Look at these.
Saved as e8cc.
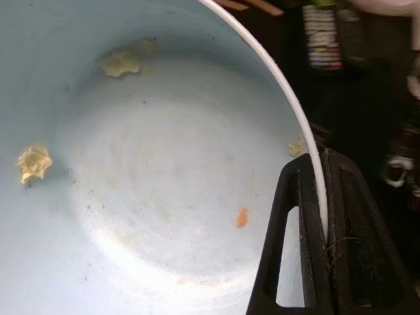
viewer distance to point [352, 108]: 0.615 m
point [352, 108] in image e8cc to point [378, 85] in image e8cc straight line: 0.068 m
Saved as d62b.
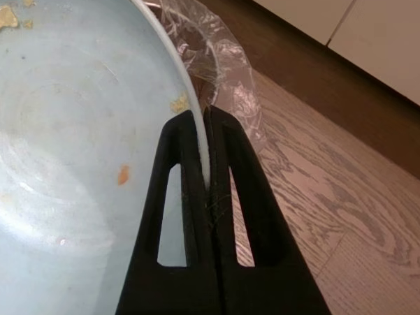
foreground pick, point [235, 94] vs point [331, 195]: point [235, 94]
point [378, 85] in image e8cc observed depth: 0.643 m
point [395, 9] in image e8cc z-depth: 0.729 m
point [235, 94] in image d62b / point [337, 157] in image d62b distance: 0.387 m
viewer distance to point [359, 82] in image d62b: 0.884 m
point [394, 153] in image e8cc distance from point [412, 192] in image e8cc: 0.063 m
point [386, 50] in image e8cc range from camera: 0.694 m
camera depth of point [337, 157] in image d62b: 0.821 m
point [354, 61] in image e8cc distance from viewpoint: 0.649 m
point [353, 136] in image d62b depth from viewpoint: 0.842 m
